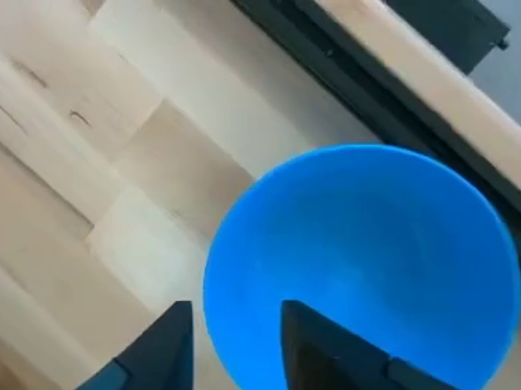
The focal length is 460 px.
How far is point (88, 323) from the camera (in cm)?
25.1
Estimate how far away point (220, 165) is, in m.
0.225
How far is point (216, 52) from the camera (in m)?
0.217
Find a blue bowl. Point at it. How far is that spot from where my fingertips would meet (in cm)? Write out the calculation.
Where the fingertips would meet: at (248, 327), depth ≈ 10.9 cm
Blue bowl: at (362, 234), depth ≈ 21.1 cm
Ahead = object depth − fingertip depth = 21.1 − 10.9 = 10.2 cm
Right of the fingertips ≈ 6.3 cm
Down from the fingertips ≈ -2.5 cm
Distance = √(ahead² + right² + down²) = √(10.2² + 6.3² + (-2.5)²) = 12.2 cm
